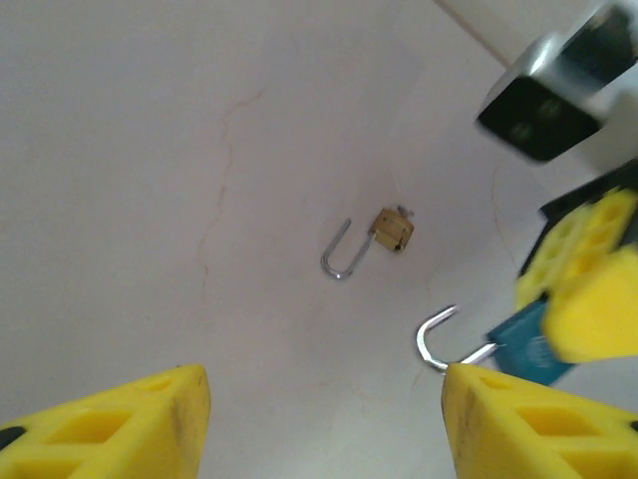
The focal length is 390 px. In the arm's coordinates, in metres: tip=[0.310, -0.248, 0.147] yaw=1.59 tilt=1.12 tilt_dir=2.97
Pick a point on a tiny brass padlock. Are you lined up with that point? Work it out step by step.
Tiny brass padlock: pixel (394, 230)
Going straight down, the gripper lands at: (230, 458)
Gap right in the picture ~ 0.101 m
Gap up in the picture ~ 0.156 m
Picture right, in the arm's axes = (cos(yaw), sin(yaw)) = (cos(1.59), sin(1.59)) = (-0.019, 1.000)
Picture up, in the arm's axes = (-sin(yaw), cos(yaw)) = (-1.000, -0.019)
Move = gap right * picture right + gap up * picture up = 0.101 * (-0.019, 1.000) + 0.156 * (-1.000, -0.019) = (-0.158, 0.098) m
New position = tip + move = (0.310, -0.248) + (-0.158, 0.098) = (0.152, -0.150) m
Distance to move = sqrt((-0.158)**2 + 0.098**2) = 0.186 m
Lined up (within 0.02 m)? 0.186 >= 0.02, so no
